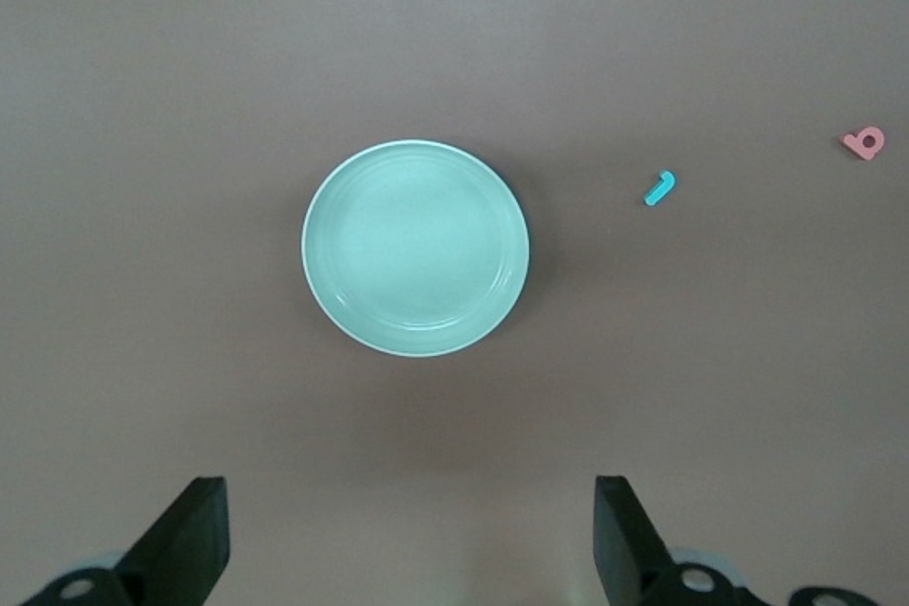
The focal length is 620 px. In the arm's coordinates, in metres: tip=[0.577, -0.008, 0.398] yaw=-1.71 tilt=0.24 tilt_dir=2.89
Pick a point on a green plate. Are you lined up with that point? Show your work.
Green plate: pixel (417, 236)
Where the gripper would land: (451, 178)
Offset right in the picture ≈ -0.032 m
Offset up in the picture ≈ -0.051 m
Picture right, in the arm's axes = (cos(yaw), sin(yaw)) = (cos(-1.71), sin(-1.71)) = (-0.139, -0.990)
Picture up, in the arm's axes = (-sin(yaw), cos(yaw)) = (0.990, -0.139)
Move = offset right × picture right + offset up × picture up = -0.032 × (-0.139, -0.990) + (-0.051) × (0.990, -0.139) = (-0.046, 0.039) m
New position = tip + move = (0.577, -0.008) + (-0.046, 0.039) = (0.531, 0.031) m
Length of the move = √((-0.046)² + 0.039²) = 0.060 m
Lined up (within 0.02 m)? 0.060 ≥ 0.02, so no
